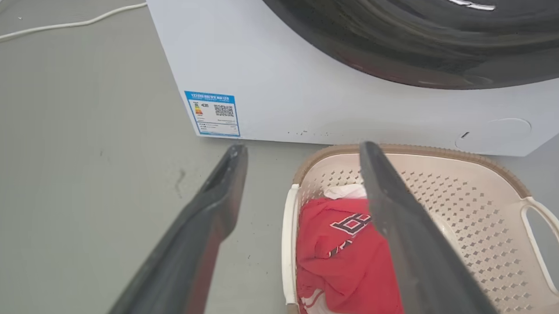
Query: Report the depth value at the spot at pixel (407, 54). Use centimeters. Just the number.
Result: 27.1
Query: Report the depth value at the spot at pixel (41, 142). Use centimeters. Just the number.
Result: 55.4
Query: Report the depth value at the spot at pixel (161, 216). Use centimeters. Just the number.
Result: 47.8
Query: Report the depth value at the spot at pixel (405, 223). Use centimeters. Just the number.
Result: 7.0
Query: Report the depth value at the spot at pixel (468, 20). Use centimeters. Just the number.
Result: 24.1
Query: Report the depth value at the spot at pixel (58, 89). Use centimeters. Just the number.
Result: 62.0
